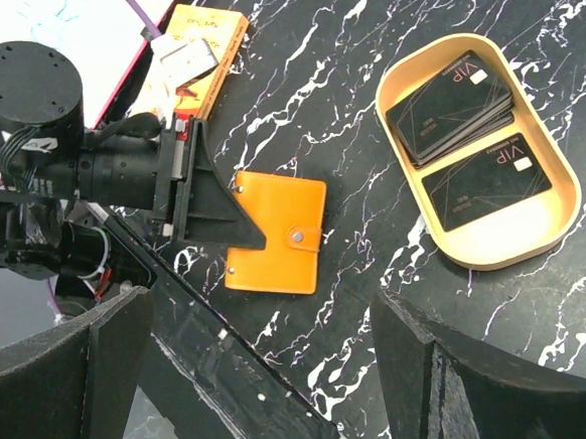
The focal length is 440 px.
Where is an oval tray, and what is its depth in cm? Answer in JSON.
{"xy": [458, 260], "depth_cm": 32.7}
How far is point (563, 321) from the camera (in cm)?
31.4
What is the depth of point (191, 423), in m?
0.44
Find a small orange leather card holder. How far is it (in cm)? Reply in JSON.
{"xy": [277, 245], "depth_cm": 39.0}
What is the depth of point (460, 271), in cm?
35.5
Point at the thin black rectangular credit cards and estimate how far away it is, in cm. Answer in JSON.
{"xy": [483, 181], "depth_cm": 35.3}
